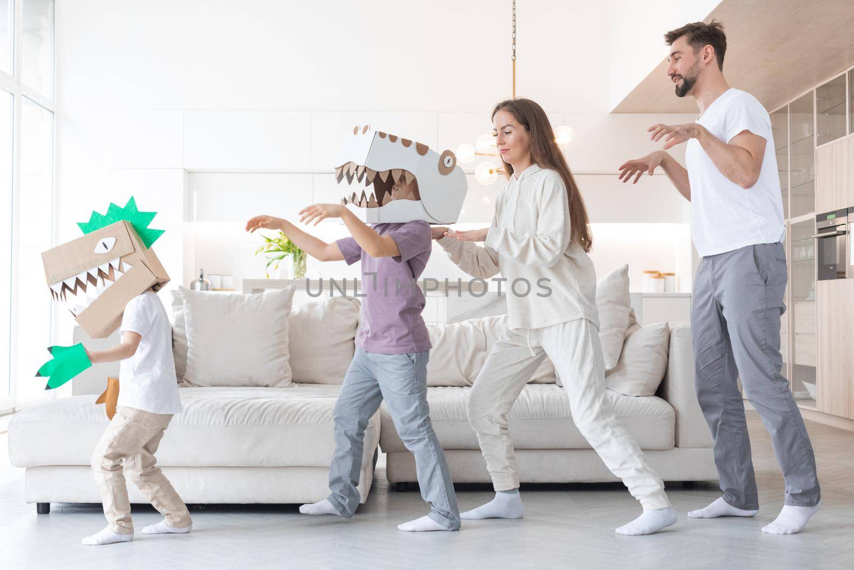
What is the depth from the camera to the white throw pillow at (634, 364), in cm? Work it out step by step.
Edge pixels: (665, 322), (626, 396)
Physical size across the view ≈ 32.9 cm
Apparent size = √((665 - 626)² + (396 - 322)²) = 84 px
Focal length ≈ 730 px
Depth = focal length × physical size / apparent size = 730 × 32.9 / 84 = 285.9 cm
